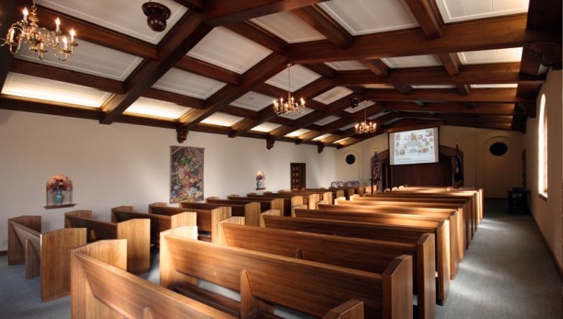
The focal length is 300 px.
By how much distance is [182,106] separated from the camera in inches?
275

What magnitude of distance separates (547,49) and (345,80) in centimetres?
370

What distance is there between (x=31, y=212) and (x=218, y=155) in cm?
437

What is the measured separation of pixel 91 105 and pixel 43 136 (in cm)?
101

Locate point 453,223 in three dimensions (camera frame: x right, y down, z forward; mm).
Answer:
(1864, 689, 3260)

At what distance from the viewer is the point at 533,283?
3215mm

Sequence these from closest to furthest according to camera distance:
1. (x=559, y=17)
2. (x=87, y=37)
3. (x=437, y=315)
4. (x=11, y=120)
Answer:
(x=437, y=315), (x=559, y=17), (x=87, y=37), (x=11, y=120)

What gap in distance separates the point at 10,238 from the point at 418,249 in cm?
518

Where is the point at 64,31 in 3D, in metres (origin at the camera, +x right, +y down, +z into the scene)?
(-2.64, -1.55, 3.66)

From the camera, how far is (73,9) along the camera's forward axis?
3.54 metres

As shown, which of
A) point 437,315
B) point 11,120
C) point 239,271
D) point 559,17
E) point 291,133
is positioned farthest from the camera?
point 291,133

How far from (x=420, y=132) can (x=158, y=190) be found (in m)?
9.80

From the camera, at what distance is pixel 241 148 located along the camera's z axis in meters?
9.41

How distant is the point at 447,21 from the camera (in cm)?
385

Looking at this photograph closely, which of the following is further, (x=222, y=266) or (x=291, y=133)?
(x=291, y=133)

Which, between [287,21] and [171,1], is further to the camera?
[287,21]

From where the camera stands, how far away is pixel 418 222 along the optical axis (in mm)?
3420

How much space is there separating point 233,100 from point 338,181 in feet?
28.4

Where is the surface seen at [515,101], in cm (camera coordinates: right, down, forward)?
(478, -118, 615)

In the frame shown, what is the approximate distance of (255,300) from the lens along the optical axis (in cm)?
206

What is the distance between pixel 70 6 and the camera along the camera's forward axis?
137 inches

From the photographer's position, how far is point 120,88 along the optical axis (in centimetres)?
534
